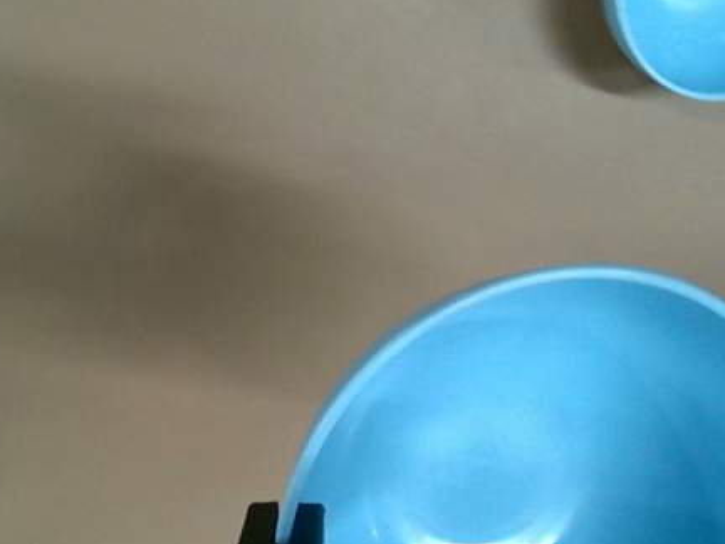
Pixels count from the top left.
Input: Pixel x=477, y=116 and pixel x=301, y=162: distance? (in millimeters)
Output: 110
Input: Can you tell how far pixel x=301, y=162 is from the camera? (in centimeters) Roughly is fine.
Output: 39
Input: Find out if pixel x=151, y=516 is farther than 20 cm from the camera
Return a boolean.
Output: true
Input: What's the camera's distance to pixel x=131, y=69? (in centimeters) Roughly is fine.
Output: 36
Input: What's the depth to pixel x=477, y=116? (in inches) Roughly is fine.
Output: 16
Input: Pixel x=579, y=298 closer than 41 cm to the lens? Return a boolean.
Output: true
